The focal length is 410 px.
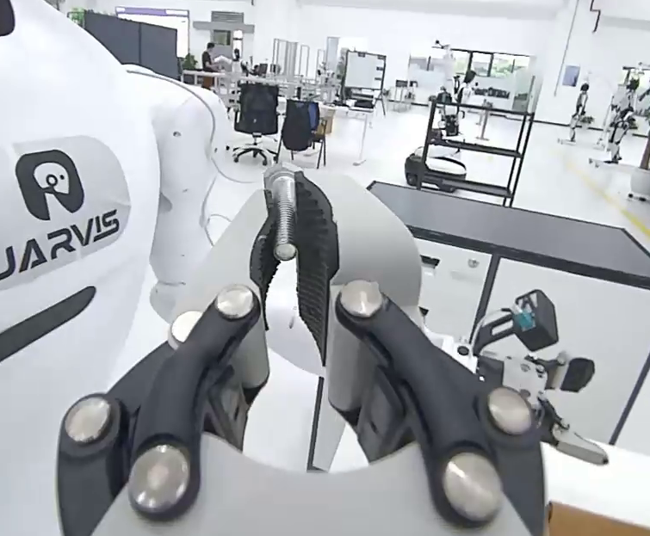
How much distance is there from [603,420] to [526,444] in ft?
3.744

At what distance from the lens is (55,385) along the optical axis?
259 millimetres

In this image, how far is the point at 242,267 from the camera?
101mm

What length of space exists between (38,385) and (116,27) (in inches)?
128.38

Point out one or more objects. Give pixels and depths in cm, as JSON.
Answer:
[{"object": "silver threaded metal bolt", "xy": [280, 209], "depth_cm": 12.2}]

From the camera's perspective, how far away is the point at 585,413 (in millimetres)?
995

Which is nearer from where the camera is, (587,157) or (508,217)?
(508,217)

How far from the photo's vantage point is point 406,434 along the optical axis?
79 mm

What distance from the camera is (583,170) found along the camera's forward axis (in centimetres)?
512.7

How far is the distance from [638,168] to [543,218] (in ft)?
14.724

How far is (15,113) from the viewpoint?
189mm

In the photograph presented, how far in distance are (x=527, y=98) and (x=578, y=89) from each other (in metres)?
0.769

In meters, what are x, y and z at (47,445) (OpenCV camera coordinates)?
(-0.178, 0.112, 0.274)

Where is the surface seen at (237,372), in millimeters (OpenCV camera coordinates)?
(-19, 21, 89)

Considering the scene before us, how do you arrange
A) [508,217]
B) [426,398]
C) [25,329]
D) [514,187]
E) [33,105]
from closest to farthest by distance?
[426,398]
[33,105]
[25,329]
[508,217]
[514,187]

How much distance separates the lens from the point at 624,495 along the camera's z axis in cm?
65.9

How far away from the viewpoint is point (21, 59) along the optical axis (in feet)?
0.641
